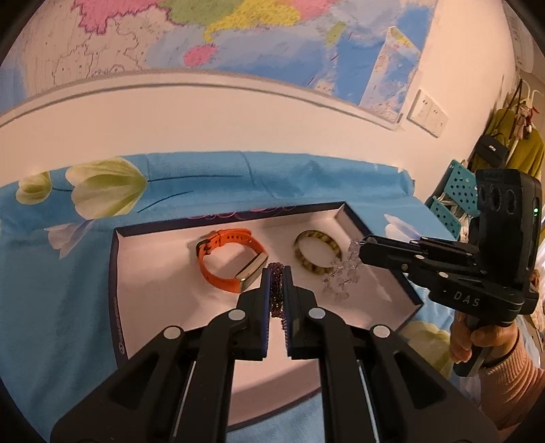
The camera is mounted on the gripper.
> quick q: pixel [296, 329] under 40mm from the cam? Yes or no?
no
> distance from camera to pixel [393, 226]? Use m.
0.346m
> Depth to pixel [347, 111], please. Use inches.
12.5in
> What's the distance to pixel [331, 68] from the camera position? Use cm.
24.6cm
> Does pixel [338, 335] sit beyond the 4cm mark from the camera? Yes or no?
yes
